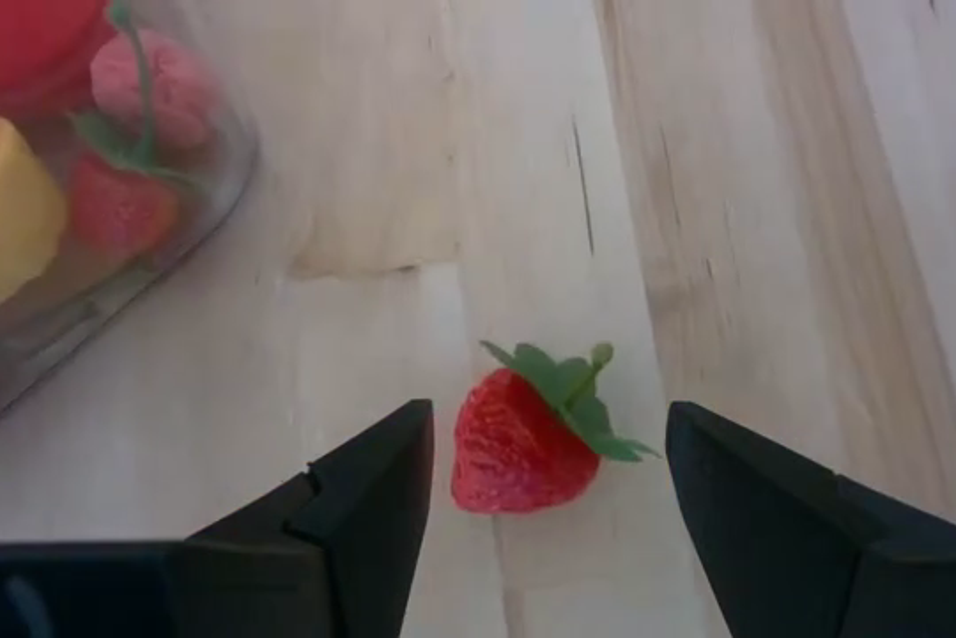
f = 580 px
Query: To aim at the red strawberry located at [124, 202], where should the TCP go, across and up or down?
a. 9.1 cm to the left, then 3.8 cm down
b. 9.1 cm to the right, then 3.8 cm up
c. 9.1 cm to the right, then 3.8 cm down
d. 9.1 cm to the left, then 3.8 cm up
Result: d. 9.1 cm to the left, then 3.8 cm up
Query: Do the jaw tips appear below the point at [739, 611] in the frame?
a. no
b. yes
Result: a. no
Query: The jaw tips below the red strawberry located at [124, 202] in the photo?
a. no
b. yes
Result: b. yes
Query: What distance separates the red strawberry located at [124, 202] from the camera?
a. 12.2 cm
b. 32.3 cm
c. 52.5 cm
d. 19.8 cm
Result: a. 12.2 cm
